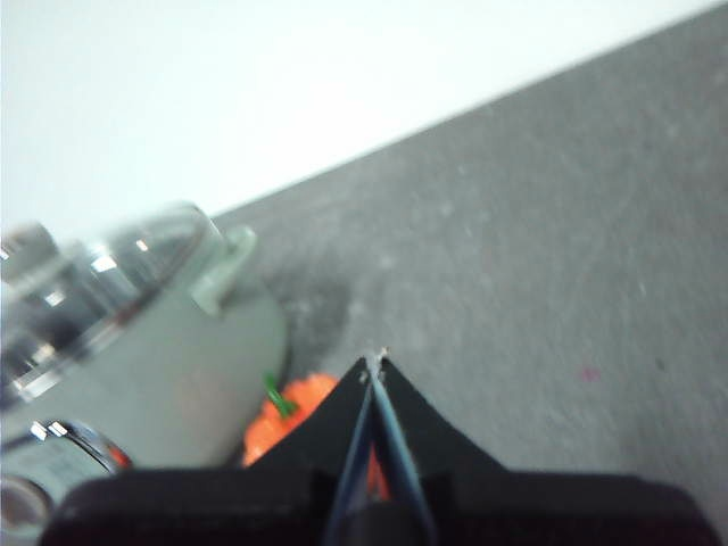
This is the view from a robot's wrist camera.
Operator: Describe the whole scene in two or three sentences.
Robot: A pale pot with a clear lid stands on a grey surface at the left, in a tilted and slightly blurry view. An orange pumpkin-like object with a green stem sits beside it, partly hidden by the dark gripper at the bottom. The background at the top is plain white.
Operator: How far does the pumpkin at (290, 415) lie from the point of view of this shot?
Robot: 0.299 m
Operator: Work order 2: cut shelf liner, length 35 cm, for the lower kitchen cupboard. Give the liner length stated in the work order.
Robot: The liner length is 35 cm.
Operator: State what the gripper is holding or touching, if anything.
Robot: Nothing that can be clearly seen
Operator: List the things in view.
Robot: Pot with clear lid, orange pumpkin-like object, grey surface, white background, dark gripper
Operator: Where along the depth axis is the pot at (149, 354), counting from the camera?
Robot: 0.310 m
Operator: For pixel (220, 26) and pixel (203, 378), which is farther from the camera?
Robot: Pixel (220, 26)
